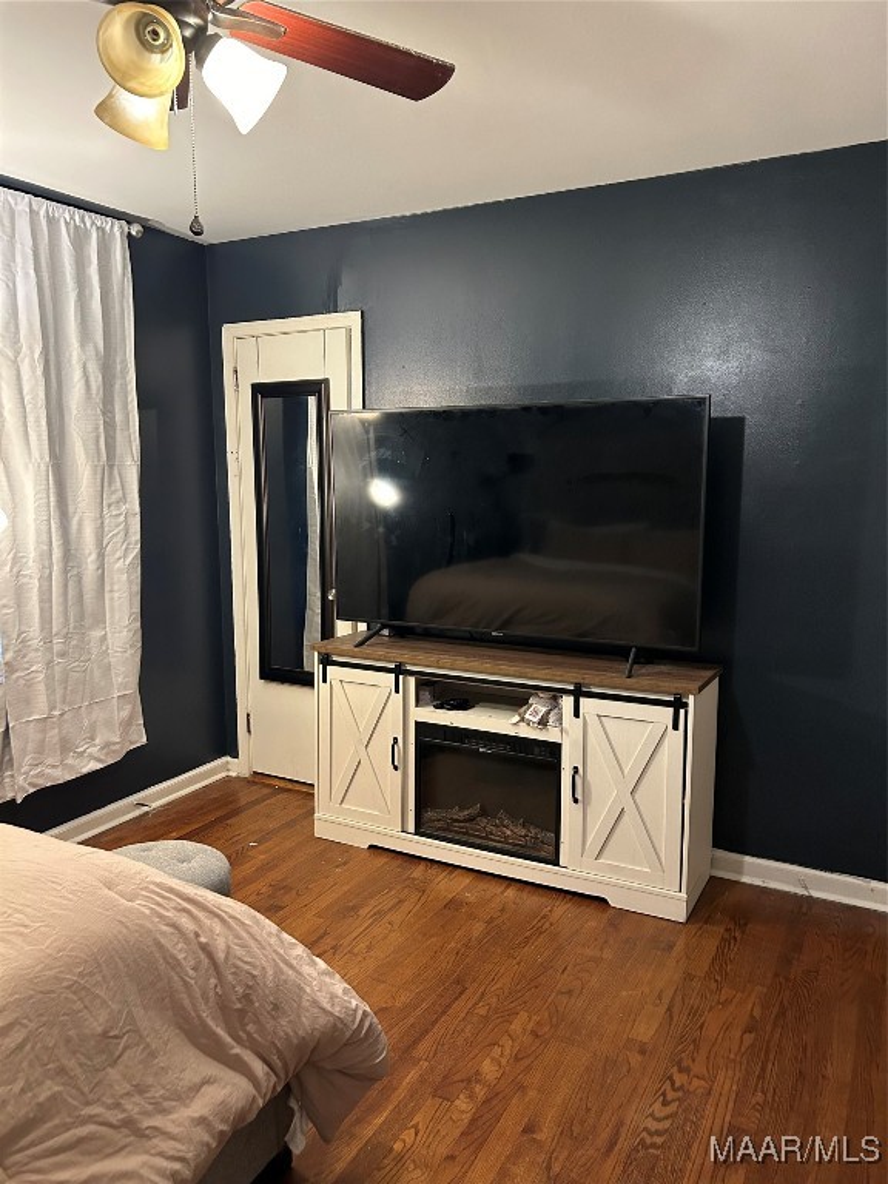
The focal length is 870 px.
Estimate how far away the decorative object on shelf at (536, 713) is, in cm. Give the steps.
Endpoints: (511, 719), (561, 719)
Physical size: about 18.3 cm
Apparent size = 561 - 511 = 50 px
Depth = focal length * physical size / apparent size = 870 * 18.3 / 50 = 318.4 cm
